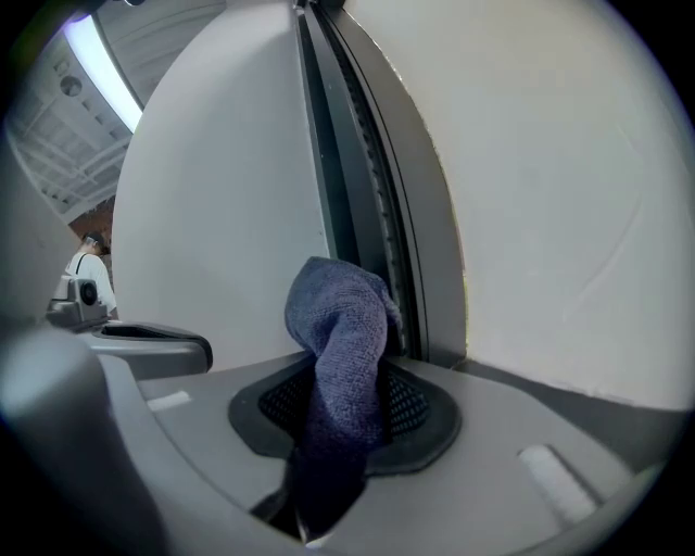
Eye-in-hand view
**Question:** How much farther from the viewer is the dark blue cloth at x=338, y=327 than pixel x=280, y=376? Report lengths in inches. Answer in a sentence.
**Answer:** Along the optical axis, the dark blue cloth at x=338, y=327 is offset behind pixel x=280, y=376 by 0.9 in.

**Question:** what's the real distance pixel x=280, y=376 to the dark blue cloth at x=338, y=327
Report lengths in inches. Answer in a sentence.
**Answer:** Pixel x=280, y=376 and the dark blue cloth at x=338, y=327 sit about 1.5 in from each other.

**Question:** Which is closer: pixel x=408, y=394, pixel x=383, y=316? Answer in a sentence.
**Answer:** Measured from the camera, the closer of pixel x=408, y=394 and pixel x=383, y=316 is pixel x=408, y=394.

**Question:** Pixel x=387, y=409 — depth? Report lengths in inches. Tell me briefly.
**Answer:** The distance between the lens and pixel x=387, y=409 is 3.1 in.

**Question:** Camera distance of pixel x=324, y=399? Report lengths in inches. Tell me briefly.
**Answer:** The depth of pixel x=324, y=399 is 2.9 in.

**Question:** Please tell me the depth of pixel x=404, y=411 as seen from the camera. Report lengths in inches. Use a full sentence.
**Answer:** The distance between the camera and pixel x=404, y=411 comes out to 2.6 in.

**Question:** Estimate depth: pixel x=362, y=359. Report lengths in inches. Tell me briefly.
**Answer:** The range from the camera to pixel x=362, y=359 is 3.0 in.

